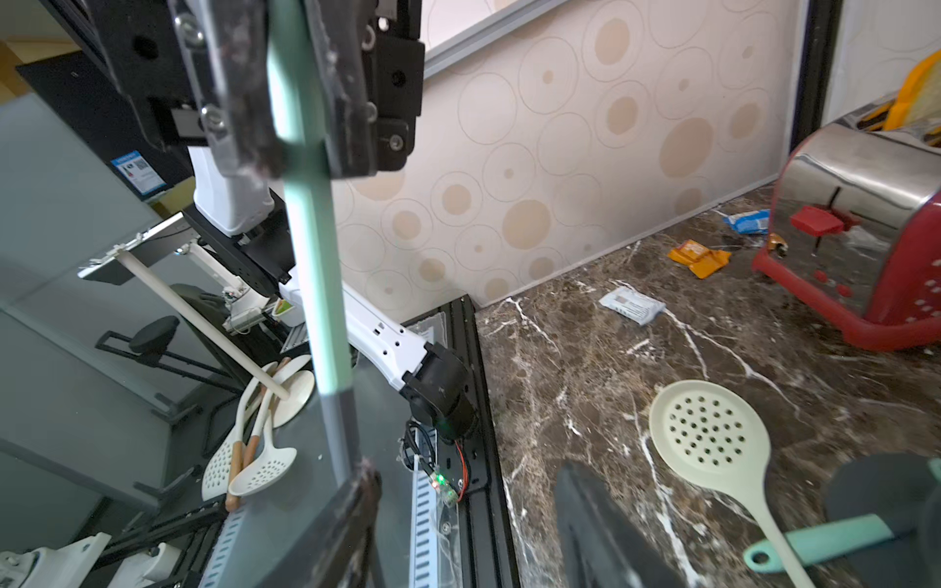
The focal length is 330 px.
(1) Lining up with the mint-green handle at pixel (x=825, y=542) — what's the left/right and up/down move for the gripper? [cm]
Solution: 29.9 centimetres right, then 21.2 centimetres down.
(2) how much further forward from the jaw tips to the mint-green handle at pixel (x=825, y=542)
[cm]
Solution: 9.9 centimetres.
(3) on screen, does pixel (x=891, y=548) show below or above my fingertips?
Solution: Below.
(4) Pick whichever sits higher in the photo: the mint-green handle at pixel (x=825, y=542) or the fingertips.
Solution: The fingertips.
